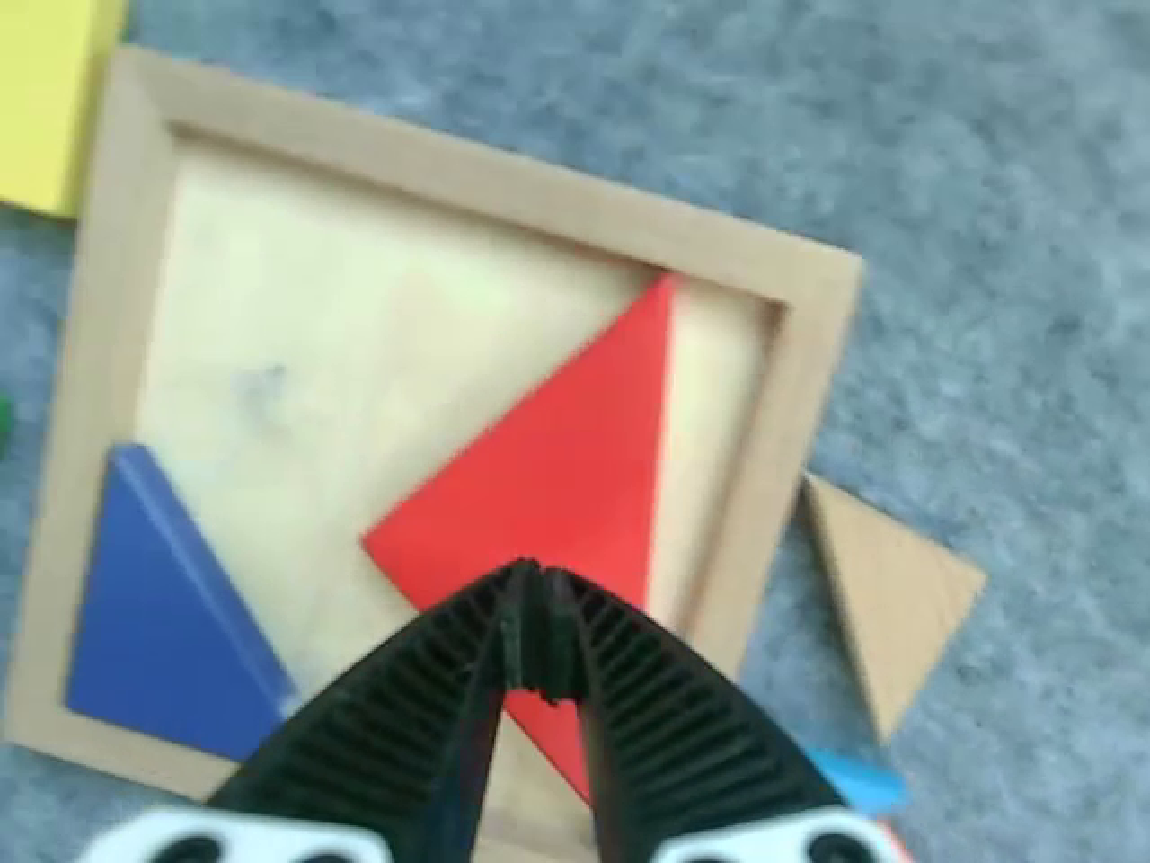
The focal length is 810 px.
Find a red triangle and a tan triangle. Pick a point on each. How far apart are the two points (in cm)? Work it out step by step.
Red triangle: pixel (556, 475), depth ≈ 13.1 cm
Tan triangle: pixel (890, 592), depth ≈ 13.2 cm
Difference across the image ≈ 5.8 cm
Depth difference = 13.2 - 13.1 = 0.1 cm
Total distance = sqrt(difference across the image^2 + depth difference^2) = sqrt(5.8^2 + 0.1^2) = 5.8 cm
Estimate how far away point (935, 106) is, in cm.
13.0
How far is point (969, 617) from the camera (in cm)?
14.1
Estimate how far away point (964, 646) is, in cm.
14.2
